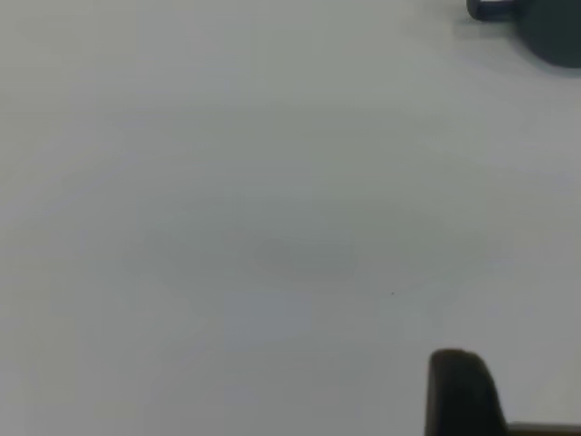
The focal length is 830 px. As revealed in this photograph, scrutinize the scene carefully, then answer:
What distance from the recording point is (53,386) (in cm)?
46.9

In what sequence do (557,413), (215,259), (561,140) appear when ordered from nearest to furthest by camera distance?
(557,413) < (215,259) < (561,140)

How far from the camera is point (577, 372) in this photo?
0.471 metres

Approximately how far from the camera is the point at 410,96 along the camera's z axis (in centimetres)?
54.9

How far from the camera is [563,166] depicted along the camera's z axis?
526 mm

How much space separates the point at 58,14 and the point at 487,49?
291 millimetres

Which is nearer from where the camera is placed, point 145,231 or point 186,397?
point 186,397

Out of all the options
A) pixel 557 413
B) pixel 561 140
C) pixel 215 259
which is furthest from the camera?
pixel 561 140

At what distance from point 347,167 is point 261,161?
0.054 meters

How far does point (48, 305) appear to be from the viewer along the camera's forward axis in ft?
1.605

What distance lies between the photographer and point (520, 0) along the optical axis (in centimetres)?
54.7

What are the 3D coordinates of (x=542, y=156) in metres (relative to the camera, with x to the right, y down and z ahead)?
(0.160, -0.039, 0.529)

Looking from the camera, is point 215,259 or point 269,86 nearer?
point 215,259

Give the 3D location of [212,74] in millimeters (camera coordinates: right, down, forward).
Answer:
(-51, -95, 556)

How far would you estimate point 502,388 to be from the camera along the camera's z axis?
46.7 centimetres

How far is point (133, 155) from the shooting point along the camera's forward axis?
530 mm

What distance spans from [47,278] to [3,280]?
0.081 ft

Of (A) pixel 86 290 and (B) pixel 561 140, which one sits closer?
(A) pixel 86 290

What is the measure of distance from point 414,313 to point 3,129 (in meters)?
0.282

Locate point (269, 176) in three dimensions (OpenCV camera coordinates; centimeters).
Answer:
(-1.3, -2.6, 52.4)

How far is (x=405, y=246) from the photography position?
504 millimetres

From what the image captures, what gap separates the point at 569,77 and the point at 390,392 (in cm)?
24.9

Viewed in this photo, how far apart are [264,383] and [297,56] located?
222 millimetres
